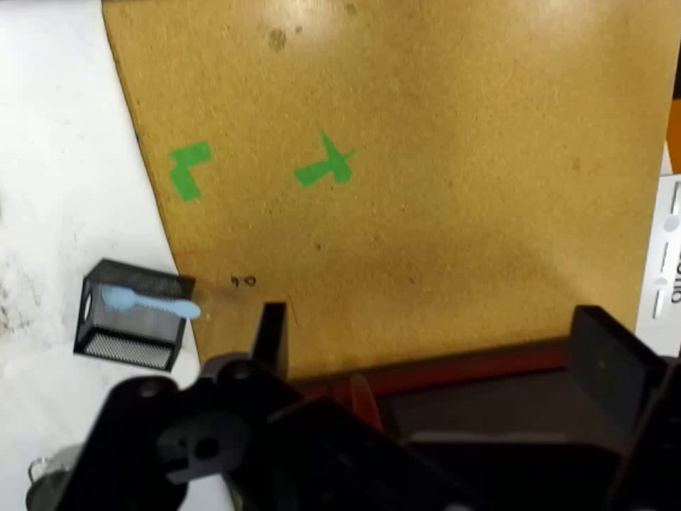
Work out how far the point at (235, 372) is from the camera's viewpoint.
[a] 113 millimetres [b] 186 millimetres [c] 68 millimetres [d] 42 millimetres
a
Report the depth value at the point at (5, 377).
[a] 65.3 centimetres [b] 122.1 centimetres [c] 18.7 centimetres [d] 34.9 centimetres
a
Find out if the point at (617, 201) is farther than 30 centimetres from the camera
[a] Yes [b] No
a
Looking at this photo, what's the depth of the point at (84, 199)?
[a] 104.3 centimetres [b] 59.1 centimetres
b
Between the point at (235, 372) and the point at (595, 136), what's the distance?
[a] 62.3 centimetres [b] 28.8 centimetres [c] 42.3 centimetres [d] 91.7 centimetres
a
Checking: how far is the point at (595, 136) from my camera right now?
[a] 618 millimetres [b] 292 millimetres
a
